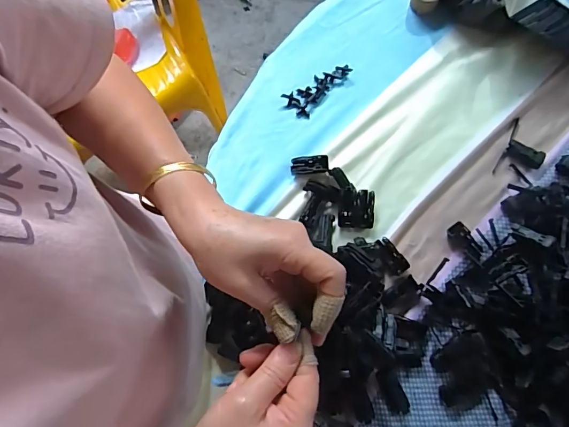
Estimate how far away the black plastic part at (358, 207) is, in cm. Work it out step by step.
Edges: (361, 189), (361, 229)
Physical size ≈ 4.8 cm
Apparent size = 229 − 189 = 40 px
Focal length ≈ 410 px
Distance from the camera = focal length × physical size ÷ apparent size = 410 × 4.8 ÷ 40 = 49.2 cm
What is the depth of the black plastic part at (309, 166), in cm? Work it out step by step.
Edges: (290, 167), (328, 163)
Physical size ≈ 4.8 cm
Apparent size = √((328 − 290)² + (167 − 163)²) = 38 px
Distance from the camera = focal length × physical size ÷ apparent size = 410 × 4.8 ÷ 38 = 51.8 cm
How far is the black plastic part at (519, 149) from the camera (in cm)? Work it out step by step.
Edges: (518, 117), (494, 173)
Physical size ≈ 7.8 cm
Apparent size = √((518 − 494)² + (173 − 117)²) = 61 px
Distance from the camera = focal length × physical size ÷ apparent size = 410 × 7.8 ÷ 61 = 52.4 cm
